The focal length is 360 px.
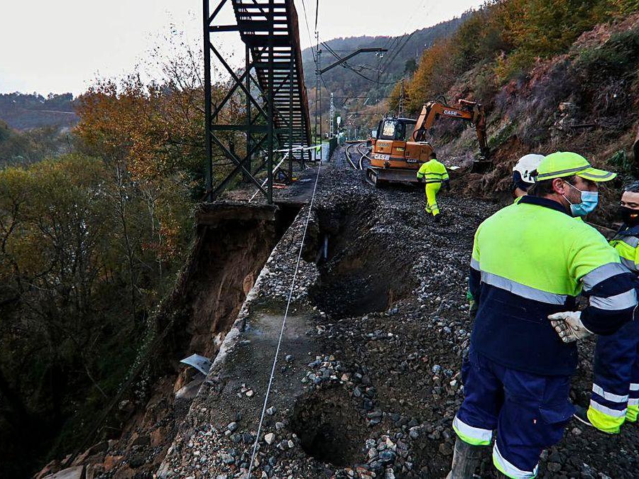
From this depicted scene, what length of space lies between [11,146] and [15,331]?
99.4 ft

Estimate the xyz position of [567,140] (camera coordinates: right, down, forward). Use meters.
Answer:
(6.93, -2.78, 10.78)

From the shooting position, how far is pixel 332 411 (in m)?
3.29

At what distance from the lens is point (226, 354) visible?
4.01 meters

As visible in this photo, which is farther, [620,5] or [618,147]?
[620,5]

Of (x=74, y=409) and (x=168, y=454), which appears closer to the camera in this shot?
(x=168, y=454)

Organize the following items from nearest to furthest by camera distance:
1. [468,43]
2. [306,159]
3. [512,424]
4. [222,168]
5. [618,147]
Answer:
[512,424], [618,147], [222,168], [306,159], [468,43]

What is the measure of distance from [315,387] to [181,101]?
16.8m

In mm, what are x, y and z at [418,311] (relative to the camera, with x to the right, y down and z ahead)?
(1264, 937, 4825)

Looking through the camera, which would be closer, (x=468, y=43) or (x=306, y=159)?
(x=306, y=159)

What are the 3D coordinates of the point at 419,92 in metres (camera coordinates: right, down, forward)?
(9.02, -13.41, 33.94)

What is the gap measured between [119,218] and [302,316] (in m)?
16.0

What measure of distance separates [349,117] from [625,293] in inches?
2852

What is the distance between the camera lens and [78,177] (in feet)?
67.5

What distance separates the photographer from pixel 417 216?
918 cm

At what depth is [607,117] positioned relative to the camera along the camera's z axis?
10322 mm

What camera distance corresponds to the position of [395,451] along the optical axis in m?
2.80

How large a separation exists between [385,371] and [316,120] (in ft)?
77.4

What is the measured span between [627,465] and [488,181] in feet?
32.9

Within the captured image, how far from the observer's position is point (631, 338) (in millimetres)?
2799

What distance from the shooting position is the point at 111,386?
13.5m

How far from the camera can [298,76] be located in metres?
10.7

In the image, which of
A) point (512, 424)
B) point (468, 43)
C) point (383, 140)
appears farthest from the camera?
point (468, 43)
